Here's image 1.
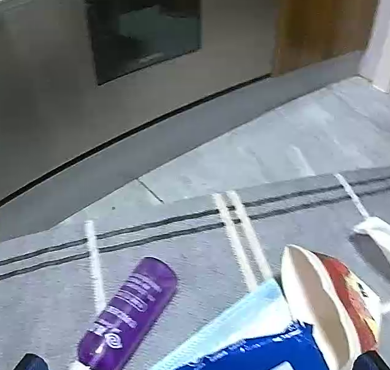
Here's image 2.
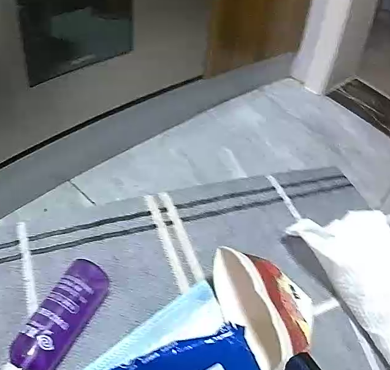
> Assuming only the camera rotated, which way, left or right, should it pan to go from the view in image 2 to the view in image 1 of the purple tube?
left
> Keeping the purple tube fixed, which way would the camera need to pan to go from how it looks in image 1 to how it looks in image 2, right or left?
right
